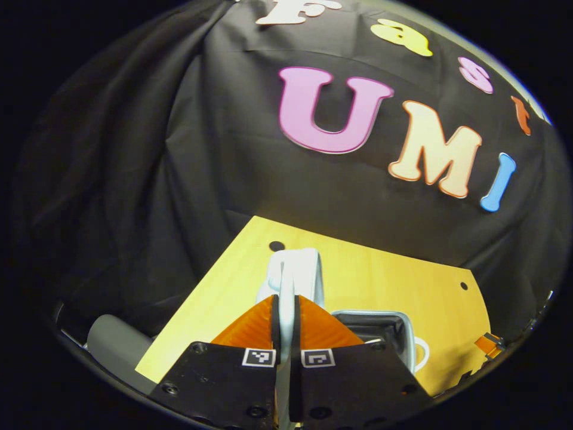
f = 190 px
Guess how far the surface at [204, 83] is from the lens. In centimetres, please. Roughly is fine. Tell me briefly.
In this image, the depth of the surface at [204, 83] is roughly 47 cm.
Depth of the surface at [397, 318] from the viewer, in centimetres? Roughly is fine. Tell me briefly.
The estimated depth of the surface at [397, 318] from the camera is 33 cm.
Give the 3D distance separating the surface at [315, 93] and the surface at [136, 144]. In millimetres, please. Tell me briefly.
The surface at [315, 93] and the surface at [136, 144] sit about 604 mm from each other.
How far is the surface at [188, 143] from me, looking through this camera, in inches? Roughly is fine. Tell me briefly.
The surface at [188, 143] has a depth from the camera of 24 in.
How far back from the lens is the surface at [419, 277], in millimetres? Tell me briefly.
Looking through the camera, the surface at [419, 277] is about 557 mm away.
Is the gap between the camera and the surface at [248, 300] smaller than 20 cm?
nope
